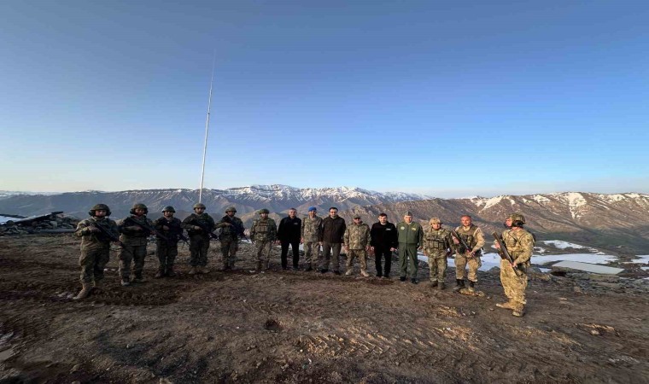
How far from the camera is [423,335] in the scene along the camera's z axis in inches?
210

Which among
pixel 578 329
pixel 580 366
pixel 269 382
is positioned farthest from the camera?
pixel 578 329

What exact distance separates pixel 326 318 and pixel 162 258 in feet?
21.3

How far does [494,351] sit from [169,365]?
17.9ft

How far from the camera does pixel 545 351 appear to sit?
4.93m

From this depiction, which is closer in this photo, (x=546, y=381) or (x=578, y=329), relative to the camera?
(x=546, y=381)

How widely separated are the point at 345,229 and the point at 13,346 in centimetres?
892

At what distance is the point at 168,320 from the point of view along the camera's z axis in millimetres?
5547

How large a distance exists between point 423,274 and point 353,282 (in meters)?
5.01

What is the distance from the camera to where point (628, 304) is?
8594mm

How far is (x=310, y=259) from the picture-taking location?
1112cm

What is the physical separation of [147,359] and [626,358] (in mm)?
8260

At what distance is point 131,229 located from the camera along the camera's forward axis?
8.20 metres

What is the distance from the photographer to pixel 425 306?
7.06 m

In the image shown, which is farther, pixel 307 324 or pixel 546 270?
pixel 546 270

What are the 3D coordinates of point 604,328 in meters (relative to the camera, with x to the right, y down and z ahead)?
(6.46, 3.15, 6.19)

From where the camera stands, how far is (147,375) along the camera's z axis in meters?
3.78

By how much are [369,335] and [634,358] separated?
477 cm

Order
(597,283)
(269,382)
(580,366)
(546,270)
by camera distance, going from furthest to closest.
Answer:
(546,270) > (597,283) > (580,366) > (269,382)

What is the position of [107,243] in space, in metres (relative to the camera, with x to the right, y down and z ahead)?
(-6.17, 1.47, 7.61)

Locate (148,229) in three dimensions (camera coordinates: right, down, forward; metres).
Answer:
(-5.69, 1.23, 8.65)

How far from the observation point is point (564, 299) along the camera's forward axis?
8.68 metres

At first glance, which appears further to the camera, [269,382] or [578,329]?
[578,329]
